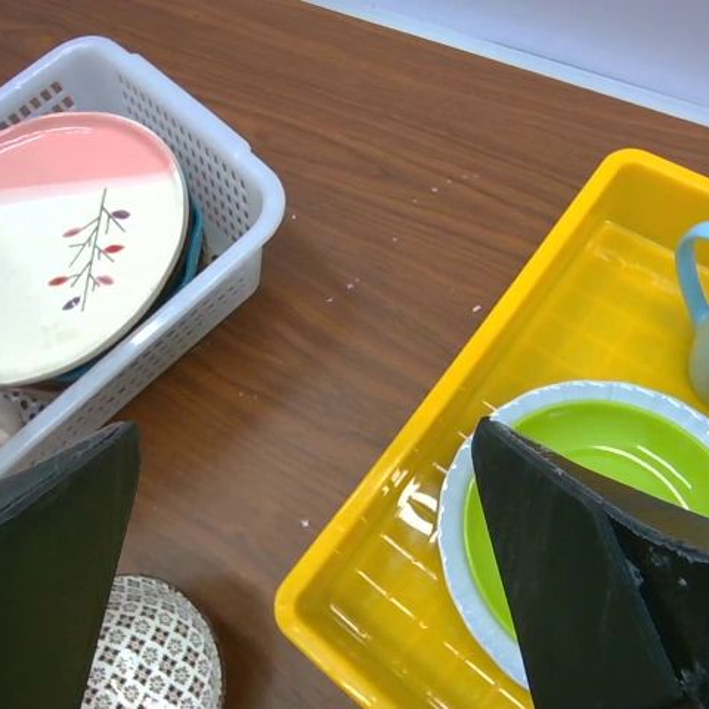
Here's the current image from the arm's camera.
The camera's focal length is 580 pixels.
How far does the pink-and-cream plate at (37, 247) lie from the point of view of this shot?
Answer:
about 375 mm
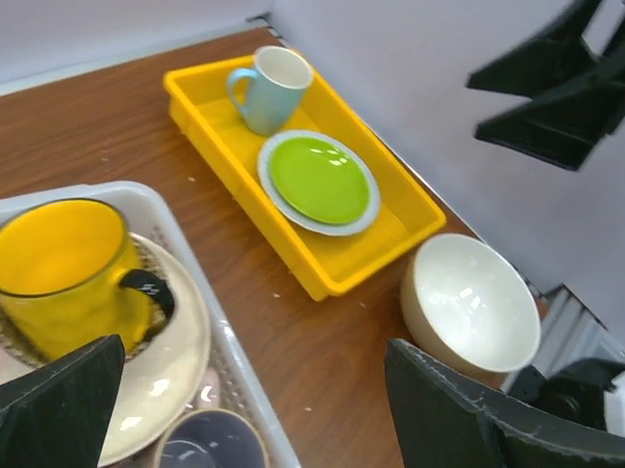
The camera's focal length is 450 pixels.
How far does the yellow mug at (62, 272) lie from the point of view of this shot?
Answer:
about 282 mm
